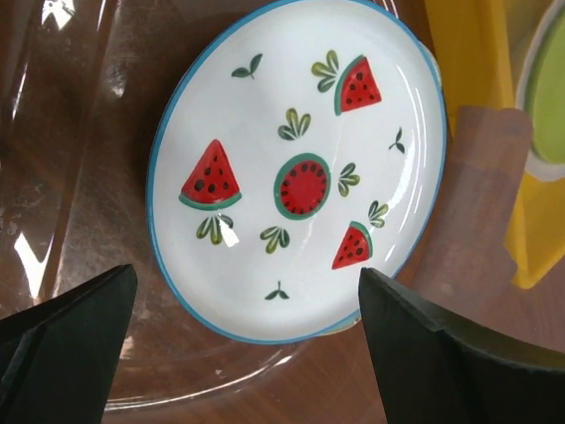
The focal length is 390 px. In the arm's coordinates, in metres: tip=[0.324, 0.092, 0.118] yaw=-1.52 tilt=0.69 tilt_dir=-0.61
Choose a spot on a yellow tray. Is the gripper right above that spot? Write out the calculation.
Yellow tray: at (480, 9)
Where the gripper would land: (193, 222)
Error right in the image ≈ 0.184 m
Error up in the image ≈ 0.115 m
Image right, in the arm's axes = (cos(yaw), sin(yaw)) = (cos(-1.52), sin(-1.52)) = (0.051, -0.999)
Image up, in the arm's axes = (-sin(yaw), cos(yaw)) = (0.999, 0.051)
Move = error right × image right + error up × image up = 0.184 × (0.051, -0.999) + 0.115 × (0.999, 0.051) = (0.124, -0.178) m
Goal = tip + move = (0.324, 0.092) + (0.124, -0.178) = (0.448, -0.086) m
Distance to move = √(0.124² + (-0.178)²) = 0.217 m
Lined up (within 0.02 m)? 0.217 ≥ 0.02, so no
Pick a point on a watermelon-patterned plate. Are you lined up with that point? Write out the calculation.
Watermelon-patterned plate: at (296, 160)
Where the gripper would land: (193, 222)
Error right in the image ≈ 0.066 m
Error up in the image ≈ 0.026 m
Image right, in the arm's axes = (cos(yaw), sin(yaw)) = (cos(-1.52), sin(-1.52)) = (0.051, -0.999)
Image up, in the arm's axes = (-sin(yaw), cos(yaw)) = (0.999, 0.051)
Move = error right × image right + error up × image up = 0.066 × (0.051, -0.999) + 0.026 × (0.999, 0.051) = (0.029, -0.065) m
Goal = tip + move = (0.324, 0.092) + (0.029, -0.065) = (0.353, 0.027) m
Distance to move = √(0.029² + (-0.065)²) = 0.071 m
Lined up (within 0.02 m)? 0.071 ≥ 0.02, so no
